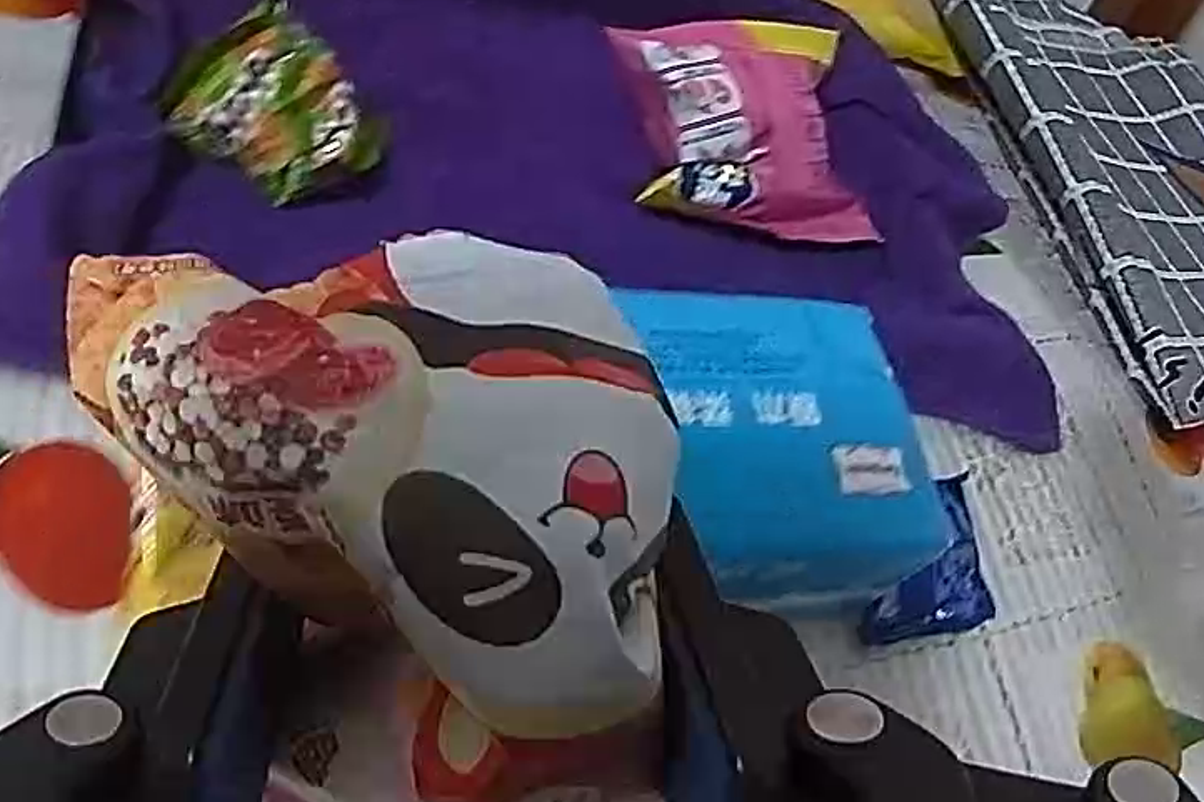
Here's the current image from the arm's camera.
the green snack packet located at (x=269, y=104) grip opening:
5 cm
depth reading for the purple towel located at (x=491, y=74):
43 cm
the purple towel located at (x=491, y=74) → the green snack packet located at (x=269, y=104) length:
13 cm
